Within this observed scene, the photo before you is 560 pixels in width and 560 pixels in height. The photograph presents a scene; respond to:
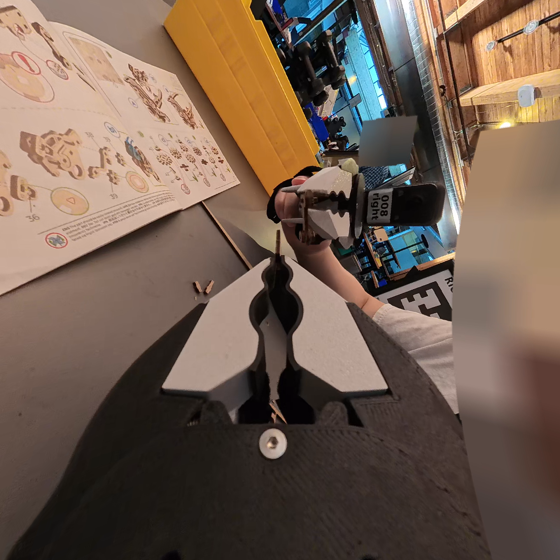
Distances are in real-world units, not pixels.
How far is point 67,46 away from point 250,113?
232 millimetres

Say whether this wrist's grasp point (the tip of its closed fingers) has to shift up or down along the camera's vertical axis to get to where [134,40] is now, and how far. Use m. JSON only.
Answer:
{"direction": "up", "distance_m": 0.230}

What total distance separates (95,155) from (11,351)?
0.365ft

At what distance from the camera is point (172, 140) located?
0.756ft

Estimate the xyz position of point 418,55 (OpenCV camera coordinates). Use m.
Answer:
(2.518, -4.078, 4.274)

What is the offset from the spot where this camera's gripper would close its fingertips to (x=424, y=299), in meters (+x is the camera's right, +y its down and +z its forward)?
(0.445, 0.073, 0.569)

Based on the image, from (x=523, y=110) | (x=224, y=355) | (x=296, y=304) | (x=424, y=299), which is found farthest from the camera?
(x=523, y=110)

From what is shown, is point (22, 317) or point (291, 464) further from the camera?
point (22, 317)

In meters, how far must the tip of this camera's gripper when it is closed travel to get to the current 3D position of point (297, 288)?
0.05

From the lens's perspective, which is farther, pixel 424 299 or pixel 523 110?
pixel 523 110

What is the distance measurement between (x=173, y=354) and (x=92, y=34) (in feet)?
0.92

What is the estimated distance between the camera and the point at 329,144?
2.90 meters

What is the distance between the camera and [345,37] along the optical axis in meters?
4.92

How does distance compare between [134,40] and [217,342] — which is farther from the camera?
[134,40]

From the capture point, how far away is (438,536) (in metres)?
0.04

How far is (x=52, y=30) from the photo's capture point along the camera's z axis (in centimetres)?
14.9

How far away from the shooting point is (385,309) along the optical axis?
1.429ft

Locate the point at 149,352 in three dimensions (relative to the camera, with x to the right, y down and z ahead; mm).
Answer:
(-42, 23, 75)

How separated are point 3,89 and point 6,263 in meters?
0.09

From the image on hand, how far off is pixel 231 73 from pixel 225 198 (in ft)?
0.63

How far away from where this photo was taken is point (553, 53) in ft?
9.31

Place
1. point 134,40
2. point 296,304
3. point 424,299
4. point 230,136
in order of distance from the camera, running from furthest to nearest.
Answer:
1. point 424,299
2. point 230,136
3. point 134,40
4. point 296,304

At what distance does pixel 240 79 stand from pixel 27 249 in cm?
35.2

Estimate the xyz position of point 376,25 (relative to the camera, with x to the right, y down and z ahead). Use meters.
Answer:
(1.884, -4.973, 4.592)

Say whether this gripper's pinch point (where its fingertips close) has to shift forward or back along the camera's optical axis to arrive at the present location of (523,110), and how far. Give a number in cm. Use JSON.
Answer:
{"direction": "forward", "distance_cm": 339.5}

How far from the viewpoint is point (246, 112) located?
352 mm

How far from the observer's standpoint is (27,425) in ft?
0.29
